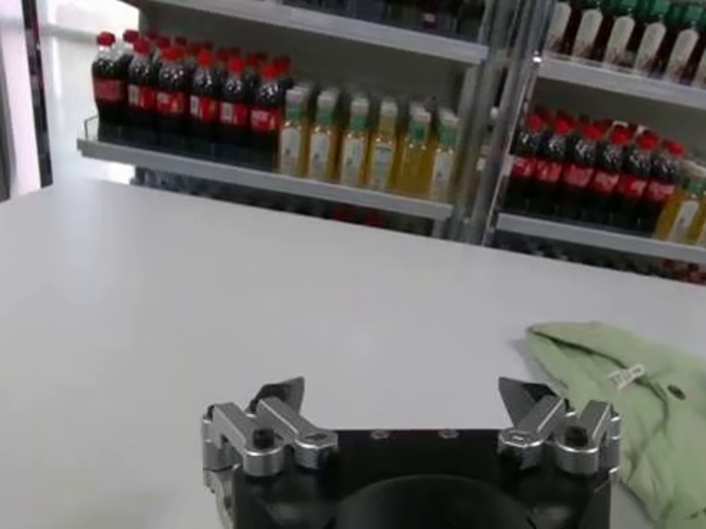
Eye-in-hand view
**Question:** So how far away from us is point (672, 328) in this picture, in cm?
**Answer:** Looking through the camera, point (672, 328) is about 53.4 centimetres away.

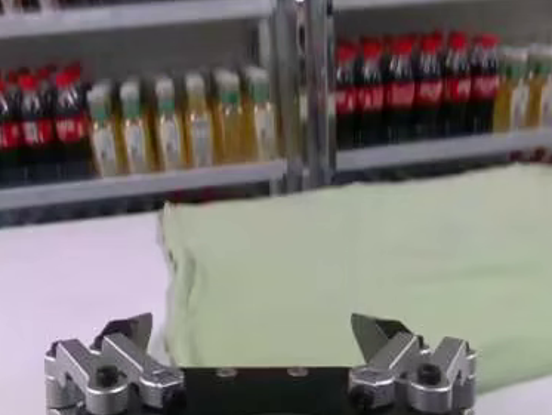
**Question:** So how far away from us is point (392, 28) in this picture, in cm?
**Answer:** Looking through the camera, point (392, 28) is about 146.0 centimetres away.

